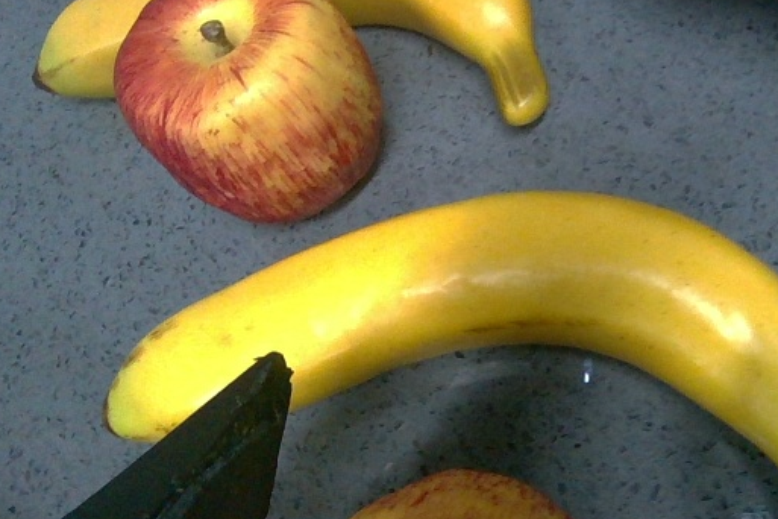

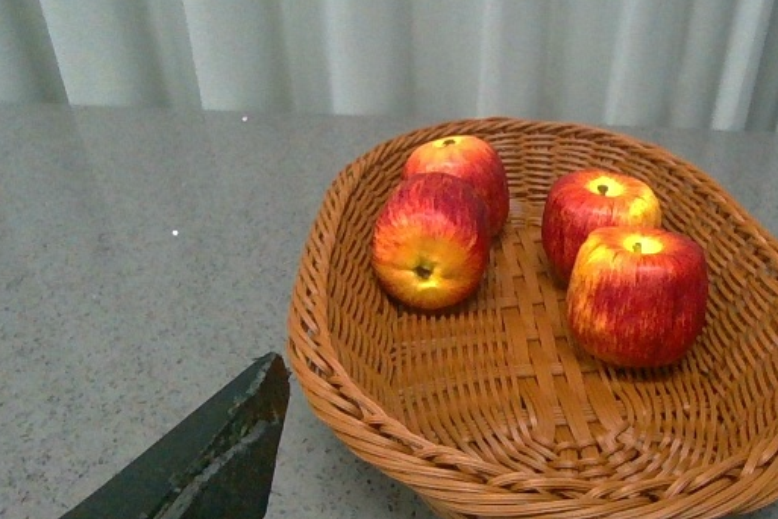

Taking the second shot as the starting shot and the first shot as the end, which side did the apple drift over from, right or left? right
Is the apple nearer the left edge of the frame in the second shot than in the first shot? no
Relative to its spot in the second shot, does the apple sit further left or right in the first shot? left
